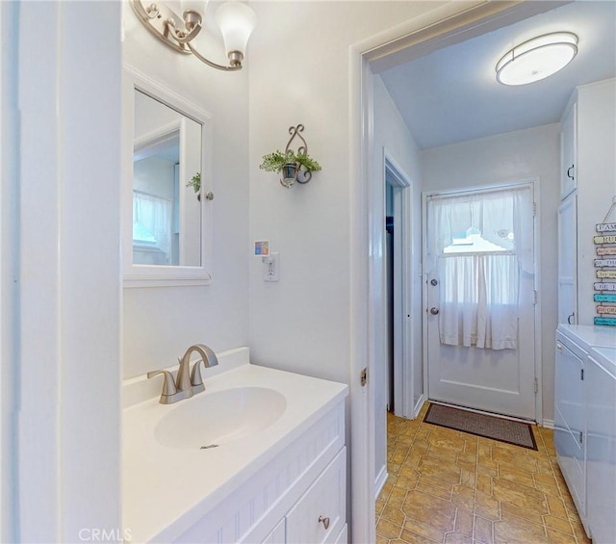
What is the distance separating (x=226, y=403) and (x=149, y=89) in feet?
3.68

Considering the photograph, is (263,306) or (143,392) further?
(263,306)

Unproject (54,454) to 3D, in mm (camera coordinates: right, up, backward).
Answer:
(-219, -158, -258)

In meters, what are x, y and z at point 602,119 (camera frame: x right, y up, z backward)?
(1.89, 0.98, -1.92)

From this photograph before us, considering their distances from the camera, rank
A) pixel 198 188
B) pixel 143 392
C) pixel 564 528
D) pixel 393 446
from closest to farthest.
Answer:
pixel 143 392 → pixel 198 188 → pixel 564 528 → pixel 393 446

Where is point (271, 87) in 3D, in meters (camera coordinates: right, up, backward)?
(-0.16, 0.84, -1.36)

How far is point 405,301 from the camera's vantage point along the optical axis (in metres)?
2.57

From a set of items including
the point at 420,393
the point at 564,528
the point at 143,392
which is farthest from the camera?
the point at 420,393

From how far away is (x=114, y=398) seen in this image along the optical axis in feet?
1.02

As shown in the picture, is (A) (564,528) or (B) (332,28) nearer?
(B) (332,28)

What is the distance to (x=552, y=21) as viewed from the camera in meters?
1.47

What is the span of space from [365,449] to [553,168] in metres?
2.71

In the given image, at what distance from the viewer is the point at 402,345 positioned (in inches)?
100

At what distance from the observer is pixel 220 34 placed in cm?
127

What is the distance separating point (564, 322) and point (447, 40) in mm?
2222

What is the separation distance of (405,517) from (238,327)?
132 centimetres

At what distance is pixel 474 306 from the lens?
2768 mm

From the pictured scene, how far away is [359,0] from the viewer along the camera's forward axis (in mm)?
1123

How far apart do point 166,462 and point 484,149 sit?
319 centimetres

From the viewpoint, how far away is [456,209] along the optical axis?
9.39ft

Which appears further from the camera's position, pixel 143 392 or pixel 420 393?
pixel 420 393

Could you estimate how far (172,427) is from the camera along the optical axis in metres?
0.90

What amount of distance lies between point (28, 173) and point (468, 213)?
123 inches
